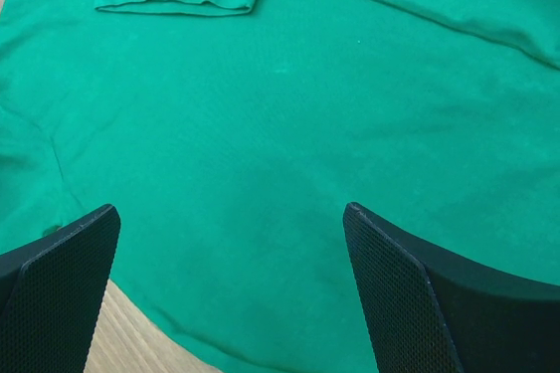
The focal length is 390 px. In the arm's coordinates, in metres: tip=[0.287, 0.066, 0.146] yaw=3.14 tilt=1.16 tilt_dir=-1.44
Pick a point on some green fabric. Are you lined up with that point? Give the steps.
Green fabric: pixel (397, 92)
Going straight down, the gripper lands at: (291, 238)
Error right in the picture ~ 0.079 m
Error up in the picture ~ 0.097 m
Picture right, in the arm's axes = (cos(yaw), sin(yaw)) = (cos(3.14), sin(3.14)) = (-1.000, 0.002)
Picture up, in the arm's axes = (-sin(yaw), cos(yaw)) = (-0.002, -1.000)
Move = error right * picture right + error up * picture up = 0.079 * (-1.000, 0.002) + 0.097 * (-0.002, -1.000) = (-0.079, -0.097) m
New position = tip + move = (0.287, 0.066) + (-0.079, -0.097) = (0.208, -0.031) m
Distance to move = sqrt((-0.079)**2 + (-0.097)**2) = 0.125 m
Lined up (within 0.02 m)? 0.125 >= 0.02, so no
